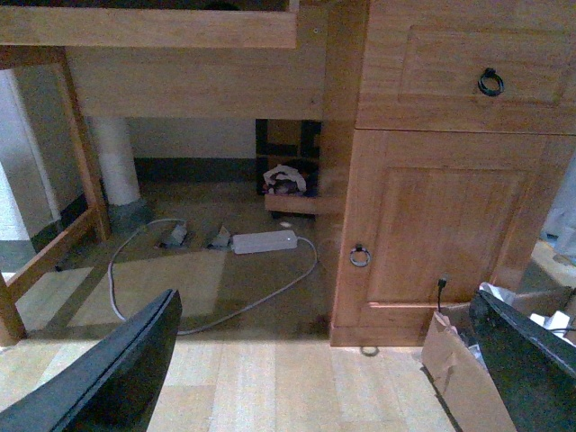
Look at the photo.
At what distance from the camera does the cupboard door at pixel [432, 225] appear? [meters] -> It's roughly 0.703 m from the lens.
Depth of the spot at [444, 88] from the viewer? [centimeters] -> 57.3 cm, roughly.
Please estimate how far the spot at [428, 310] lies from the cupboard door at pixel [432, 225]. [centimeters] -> About 20.9 cm apart.
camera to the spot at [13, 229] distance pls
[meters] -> Roughly 1.024 m from the viewpoint.
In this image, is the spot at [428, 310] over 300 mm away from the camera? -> Yes.
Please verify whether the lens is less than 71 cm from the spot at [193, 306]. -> No.
